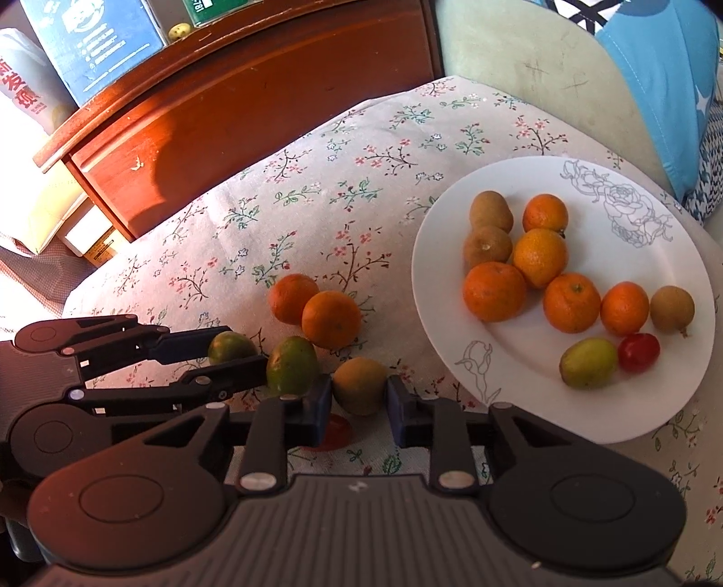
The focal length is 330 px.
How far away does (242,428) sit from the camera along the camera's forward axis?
85 mm

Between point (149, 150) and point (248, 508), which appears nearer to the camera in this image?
point (248, 508)

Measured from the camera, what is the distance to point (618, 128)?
0.620 feet

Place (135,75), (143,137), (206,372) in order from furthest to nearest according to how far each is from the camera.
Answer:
(143,137) > (135,75) > (206,372)

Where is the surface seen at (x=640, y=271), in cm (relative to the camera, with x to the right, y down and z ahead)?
(17.9, -2.0, 15.4)

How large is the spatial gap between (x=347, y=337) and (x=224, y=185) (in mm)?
245

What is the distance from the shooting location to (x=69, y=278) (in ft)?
1.332

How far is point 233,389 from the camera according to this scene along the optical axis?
0.533ft

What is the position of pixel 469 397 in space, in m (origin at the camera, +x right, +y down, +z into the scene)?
(0.057, 0.047, 0.157)

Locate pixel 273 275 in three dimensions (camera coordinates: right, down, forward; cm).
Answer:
(-6.0, -2.0, 23.9)

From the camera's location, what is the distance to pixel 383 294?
205mm

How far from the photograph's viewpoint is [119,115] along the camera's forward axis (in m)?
0.233

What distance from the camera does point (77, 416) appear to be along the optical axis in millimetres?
95

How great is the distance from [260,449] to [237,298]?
18.5 centimetres

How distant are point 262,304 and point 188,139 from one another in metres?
0.217

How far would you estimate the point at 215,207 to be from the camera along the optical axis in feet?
1.021

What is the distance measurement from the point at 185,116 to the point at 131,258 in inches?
6.53

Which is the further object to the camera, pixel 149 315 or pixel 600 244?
pixel 149 315

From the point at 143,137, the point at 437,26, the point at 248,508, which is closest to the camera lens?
the point at 248,508

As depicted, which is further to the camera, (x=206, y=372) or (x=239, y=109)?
(x=239, y=109)

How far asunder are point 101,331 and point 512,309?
22.8 centimetres

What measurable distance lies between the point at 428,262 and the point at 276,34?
0.911 ft

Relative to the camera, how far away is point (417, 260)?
0.633 ft
